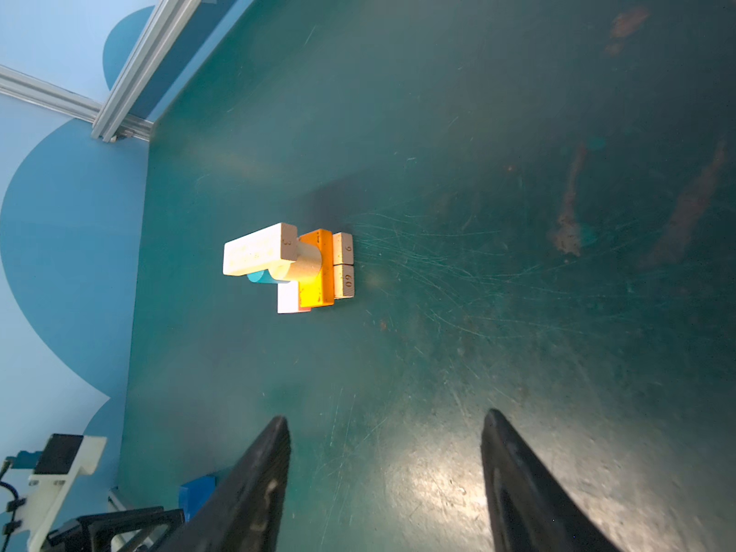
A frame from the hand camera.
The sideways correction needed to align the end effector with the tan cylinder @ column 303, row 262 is 53 mm to the left.
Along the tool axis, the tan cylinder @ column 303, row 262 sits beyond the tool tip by 142 mm.
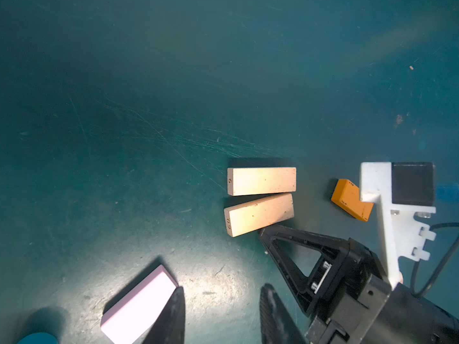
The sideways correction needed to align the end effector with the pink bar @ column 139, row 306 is 68 mm to the left.
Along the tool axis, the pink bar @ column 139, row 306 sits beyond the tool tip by 50 mm.
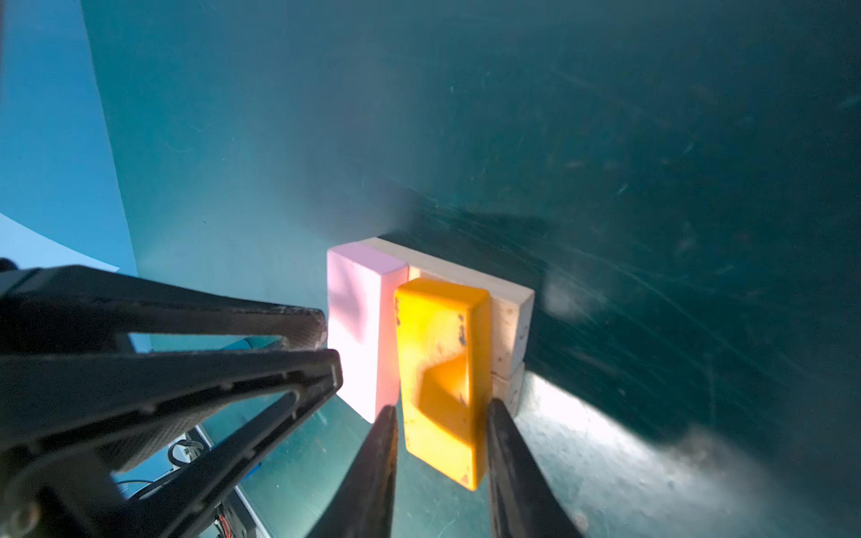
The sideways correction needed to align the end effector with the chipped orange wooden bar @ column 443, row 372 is 4 mm to the right.
